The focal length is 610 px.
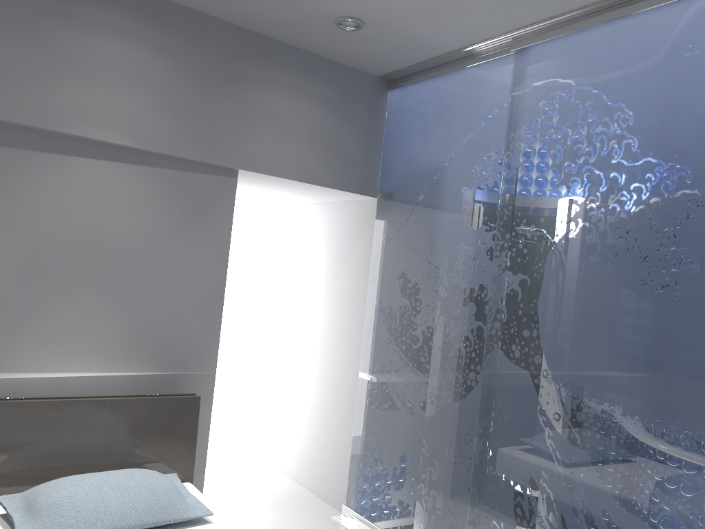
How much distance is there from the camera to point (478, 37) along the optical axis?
306 centimetres

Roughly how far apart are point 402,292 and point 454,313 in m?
0.45

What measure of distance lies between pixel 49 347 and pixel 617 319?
2.48 m

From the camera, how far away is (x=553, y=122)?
277 centimetres

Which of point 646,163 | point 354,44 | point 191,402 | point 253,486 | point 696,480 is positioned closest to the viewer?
point 696,480

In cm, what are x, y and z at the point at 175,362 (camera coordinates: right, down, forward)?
(-91, 51, 316)

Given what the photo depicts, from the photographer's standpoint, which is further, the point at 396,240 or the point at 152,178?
the point at 396,240

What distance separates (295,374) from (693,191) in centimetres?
300

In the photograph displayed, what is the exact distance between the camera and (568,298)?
2611mm

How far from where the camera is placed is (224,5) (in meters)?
3.00

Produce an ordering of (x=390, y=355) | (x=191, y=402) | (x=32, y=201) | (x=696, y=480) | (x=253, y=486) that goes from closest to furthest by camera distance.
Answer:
(x=696, y=480) → (x=32, y=201) → (x=191, y=402) → (x=390, y=355) → (x=253, y=486)

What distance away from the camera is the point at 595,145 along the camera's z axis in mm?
2576

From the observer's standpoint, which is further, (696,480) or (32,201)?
(32,201)

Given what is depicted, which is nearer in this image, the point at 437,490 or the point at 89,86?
the point at 89,86

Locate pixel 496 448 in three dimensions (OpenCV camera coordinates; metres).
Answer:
(0.67, 0.85, 2.84)

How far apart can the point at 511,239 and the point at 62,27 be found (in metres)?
2.26

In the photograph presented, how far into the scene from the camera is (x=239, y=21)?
3.19 m

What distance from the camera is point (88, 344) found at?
2.91 m

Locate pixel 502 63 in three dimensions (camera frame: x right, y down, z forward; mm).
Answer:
(757, -1018, 3087)

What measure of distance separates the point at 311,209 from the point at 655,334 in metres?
2.74

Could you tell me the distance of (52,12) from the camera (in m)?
2.71

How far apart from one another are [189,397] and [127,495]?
66 centimetres

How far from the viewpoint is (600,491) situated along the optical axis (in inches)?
94.8
